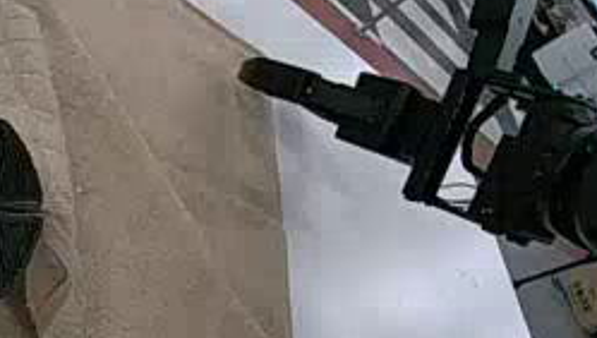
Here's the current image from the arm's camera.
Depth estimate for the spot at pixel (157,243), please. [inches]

It's about 12.1 in away.

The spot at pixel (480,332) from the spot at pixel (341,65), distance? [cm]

About 37.4 cm apart.

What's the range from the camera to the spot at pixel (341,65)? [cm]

It's about 71.3 cm away.

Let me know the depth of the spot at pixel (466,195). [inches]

That's 33.2 in.

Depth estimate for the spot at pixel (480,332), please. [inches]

25.5 in or so.

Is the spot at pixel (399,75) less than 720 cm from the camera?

Yes.

